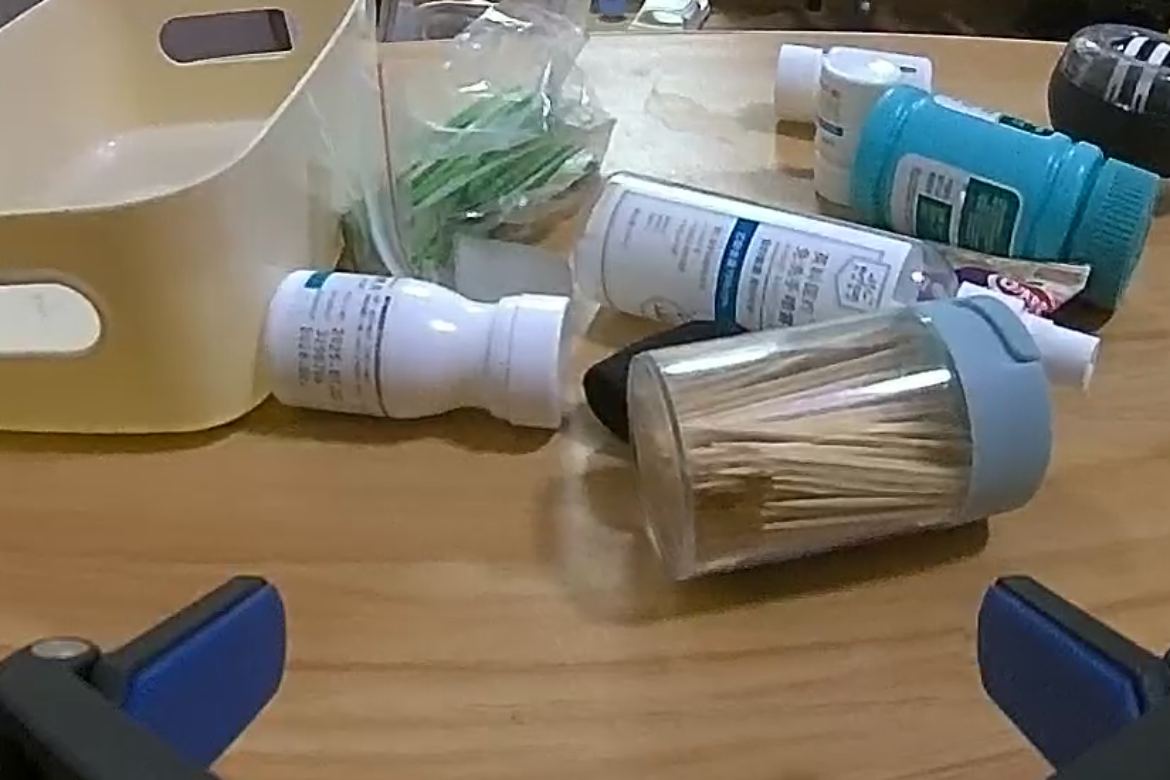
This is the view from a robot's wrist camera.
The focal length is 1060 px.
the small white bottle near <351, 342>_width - 0.032 metres
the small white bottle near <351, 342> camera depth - 0.239 metres
